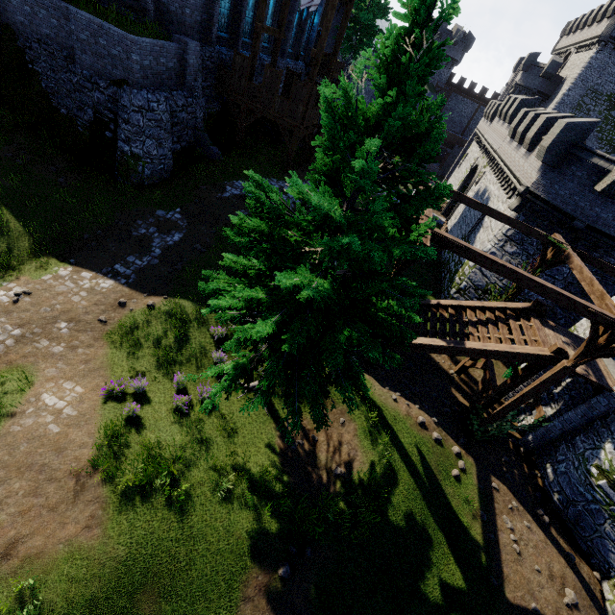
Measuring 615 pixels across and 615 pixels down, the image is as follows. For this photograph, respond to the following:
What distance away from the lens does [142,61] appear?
14.4m

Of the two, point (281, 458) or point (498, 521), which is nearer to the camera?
point (281, 458)

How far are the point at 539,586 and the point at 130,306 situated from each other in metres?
17.0

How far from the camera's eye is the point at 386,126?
4.70 metres

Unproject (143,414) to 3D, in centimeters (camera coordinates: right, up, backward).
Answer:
(-505, -330, -948)

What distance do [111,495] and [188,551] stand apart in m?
2.35

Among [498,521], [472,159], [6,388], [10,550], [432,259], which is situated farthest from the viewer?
[472,159]

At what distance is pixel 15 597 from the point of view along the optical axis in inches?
241

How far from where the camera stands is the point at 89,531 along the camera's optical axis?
711 centimetres

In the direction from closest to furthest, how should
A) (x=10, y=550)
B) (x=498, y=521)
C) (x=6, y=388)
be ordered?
(x=10, y=550) < (x=6, y=388) < (x=498, y=521)

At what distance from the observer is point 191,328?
12.1m

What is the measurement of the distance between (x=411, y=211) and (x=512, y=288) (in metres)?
12.0

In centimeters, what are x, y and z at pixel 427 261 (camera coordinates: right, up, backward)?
(1015, 387, -2608)

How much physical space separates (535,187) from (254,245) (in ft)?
57.1

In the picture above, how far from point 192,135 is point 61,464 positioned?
1808 cm

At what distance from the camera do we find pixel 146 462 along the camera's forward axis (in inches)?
330

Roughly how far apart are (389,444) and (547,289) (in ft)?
22.8

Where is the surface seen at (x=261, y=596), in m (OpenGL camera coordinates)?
(-1.13, -7.13, -7.59)

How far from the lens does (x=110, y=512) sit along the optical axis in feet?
24.4

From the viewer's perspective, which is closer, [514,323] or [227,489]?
[227,489]

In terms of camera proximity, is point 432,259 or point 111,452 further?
point 432,259

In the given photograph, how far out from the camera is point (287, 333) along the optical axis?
5.45 meters

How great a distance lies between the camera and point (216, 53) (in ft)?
62.5
